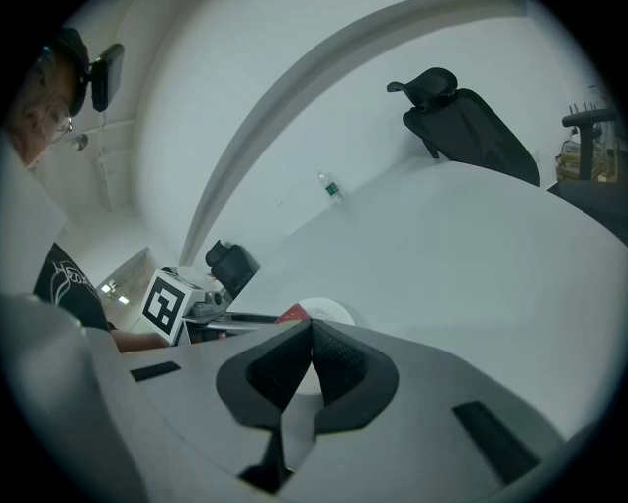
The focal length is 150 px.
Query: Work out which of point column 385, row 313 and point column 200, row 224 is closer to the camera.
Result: Between point column 385, row 313 and point column 200, row 224, the one closer to the camera is point column 385, row 313.
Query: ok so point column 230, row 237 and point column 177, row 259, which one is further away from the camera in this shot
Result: Of point column 230, row 237 and point column 177, row 259, the one with the larger depth is point column 177, row 259.
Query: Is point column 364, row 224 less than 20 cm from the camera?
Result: No.
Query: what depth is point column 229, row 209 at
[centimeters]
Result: Measured from the camera, point column 229, row 209 is 121 cm away.
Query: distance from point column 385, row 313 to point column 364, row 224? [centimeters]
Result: The distance separating point column 385, row 313 and point column 364, row 224 is roughly 28 cm.
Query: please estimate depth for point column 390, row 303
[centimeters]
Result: The range from the camera to point column 390, row 303 is 16 cm.
